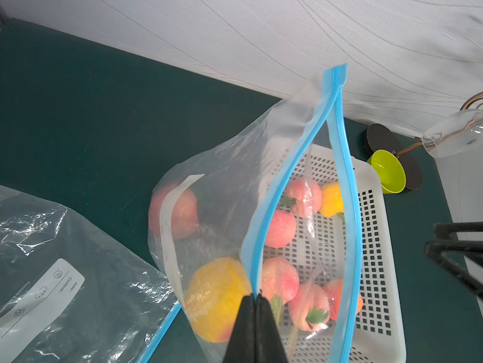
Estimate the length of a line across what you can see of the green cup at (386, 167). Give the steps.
Actual size ~ 11.6 cm
Opposite edges: (378, 150), (399, 192)
Apparent size = sqrt((399 - 378)**2 + (192 - 150)**2) = 47 px
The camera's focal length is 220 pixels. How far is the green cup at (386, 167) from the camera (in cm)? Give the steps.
Depth = focal length * actual size / apparent size = 220 * 11.6 / 47 = 54.3 cm
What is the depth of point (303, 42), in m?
0.465
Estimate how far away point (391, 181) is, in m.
0.585
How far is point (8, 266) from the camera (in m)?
0.293
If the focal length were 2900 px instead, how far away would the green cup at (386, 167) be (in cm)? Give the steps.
Depth = focal length * actual size / apparent size = 2900 * 11.6 / 47 = 715.7 cm
